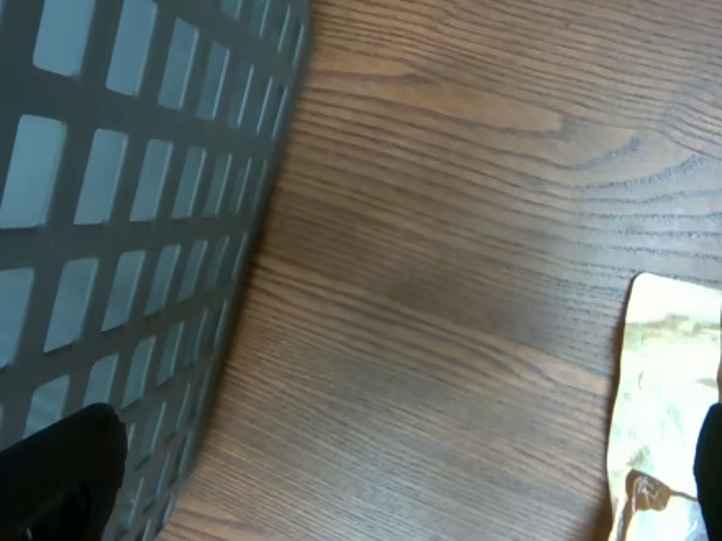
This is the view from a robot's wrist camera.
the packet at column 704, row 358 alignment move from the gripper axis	right by 5.7 in, down by 3.4 in
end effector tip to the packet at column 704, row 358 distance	8.5 in
